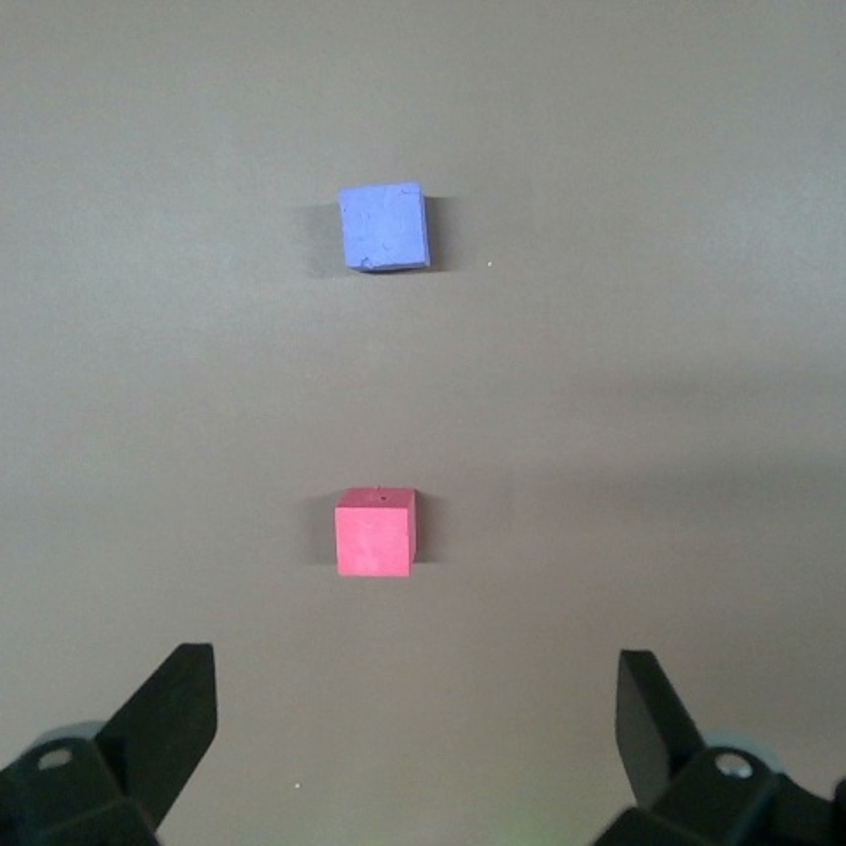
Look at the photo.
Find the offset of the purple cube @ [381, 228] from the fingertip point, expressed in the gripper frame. 5.0 centimeters left, 18.3 centimeters up and 36.9 centimeters forward
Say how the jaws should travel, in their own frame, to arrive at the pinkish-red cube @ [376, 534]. 5.9 centimeters left, 5.8 centimeters down and 39.1 centimeters forward
